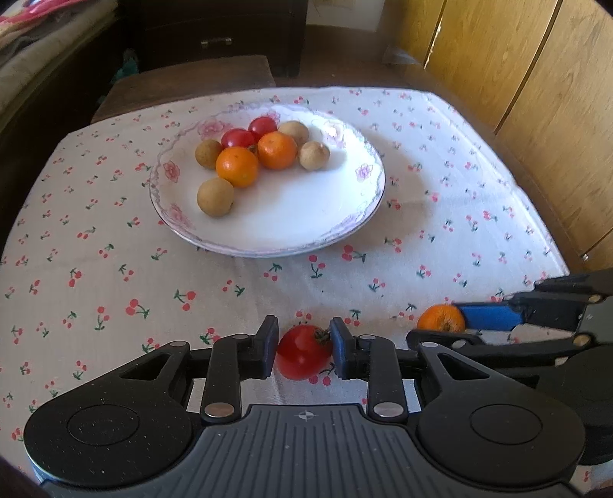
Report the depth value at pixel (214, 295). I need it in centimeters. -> approx. 18.6 cm
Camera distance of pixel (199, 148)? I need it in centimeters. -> approx. 22.3 cm
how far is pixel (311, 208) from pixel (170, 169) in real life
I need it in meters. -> approx. 0.123 m
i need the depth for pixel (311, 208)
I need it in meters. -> approx. 0.225 m
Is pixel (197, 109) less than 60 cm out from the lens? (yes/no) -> yes
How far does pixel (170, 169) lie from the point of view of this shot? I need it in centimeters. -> approx. 21.3 cm
